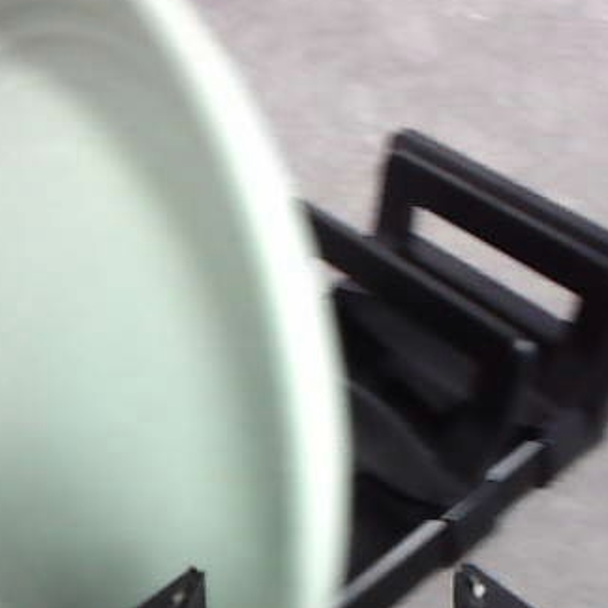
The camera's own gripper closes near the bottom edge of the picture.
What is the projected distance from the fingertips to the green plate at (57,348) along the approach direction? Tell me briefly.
Roughly 6.2 centimetres.

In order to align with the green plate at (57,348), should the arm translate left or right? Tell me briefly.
The green plate at (57,348)? left.

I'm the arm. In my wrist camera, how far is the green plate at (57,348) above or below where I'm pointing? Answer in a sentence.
You need 2.3 centimetres up.

